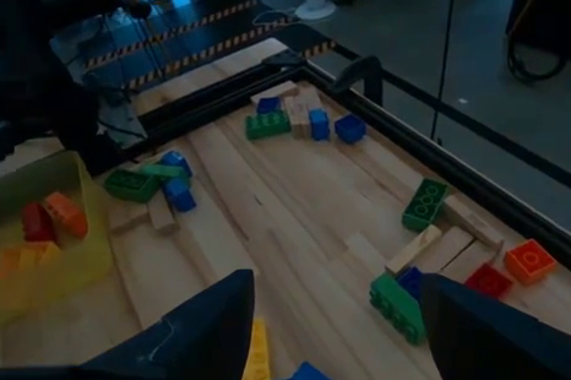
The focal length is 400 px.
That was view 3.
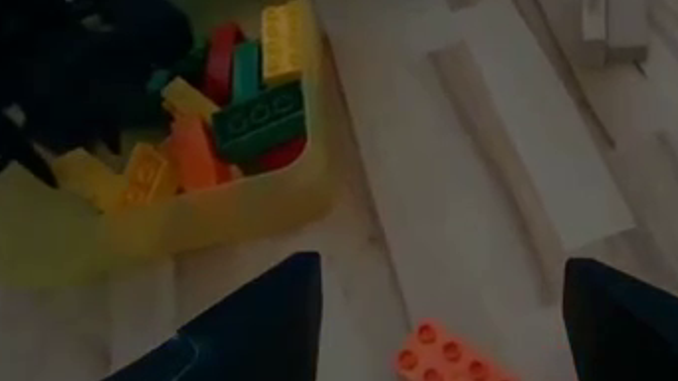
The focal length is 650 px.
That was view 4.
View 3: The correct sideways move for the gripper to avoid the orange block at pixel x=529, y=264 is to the left.
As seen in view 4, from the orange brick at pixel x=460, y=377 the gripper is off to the left.
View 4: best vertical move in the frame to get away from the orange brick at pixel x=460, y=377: up
